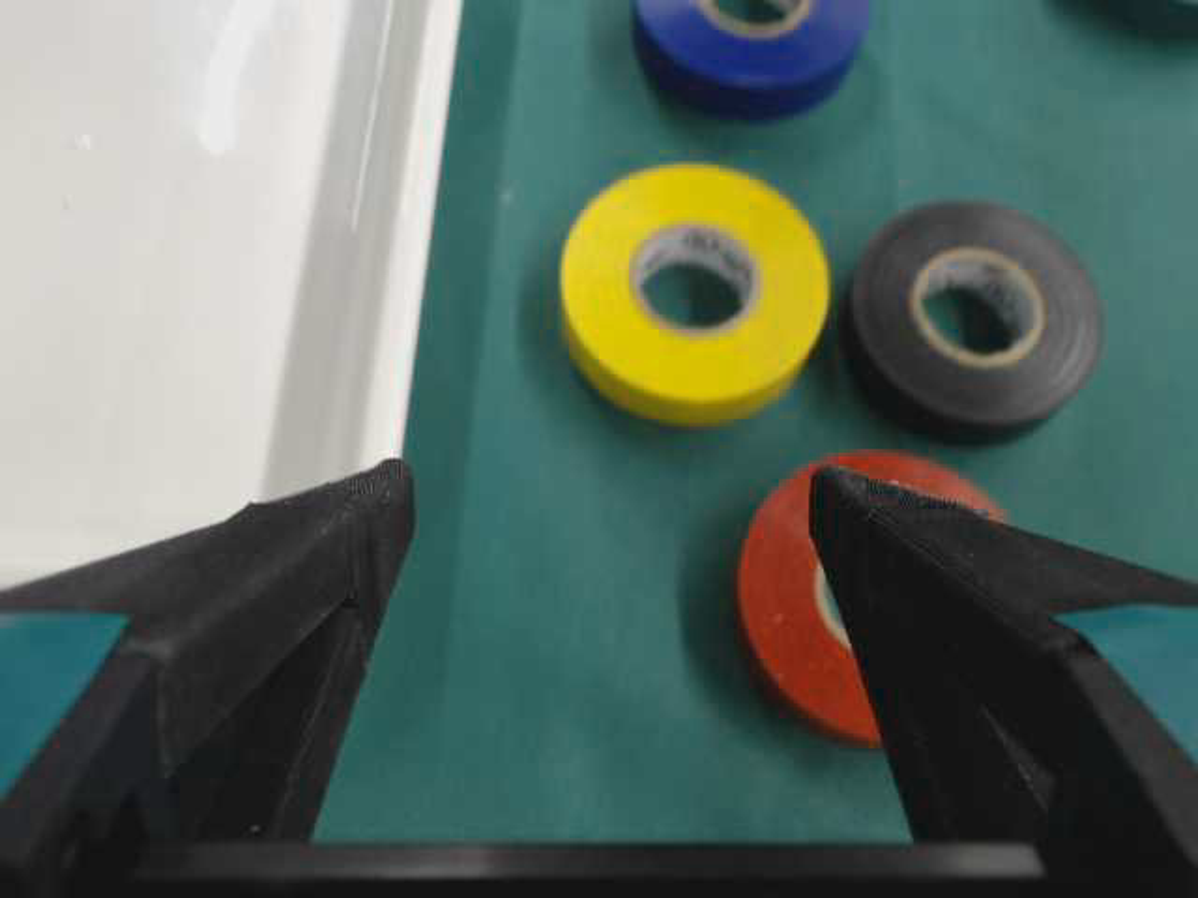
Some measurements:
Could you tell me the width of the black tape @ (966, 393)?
2.7 inches

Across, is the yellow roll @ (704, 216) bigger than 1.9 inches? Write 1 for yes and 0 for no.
1

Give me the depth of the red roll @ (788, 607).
11.6 inches

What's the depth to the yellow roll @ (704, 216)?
13.4 inches

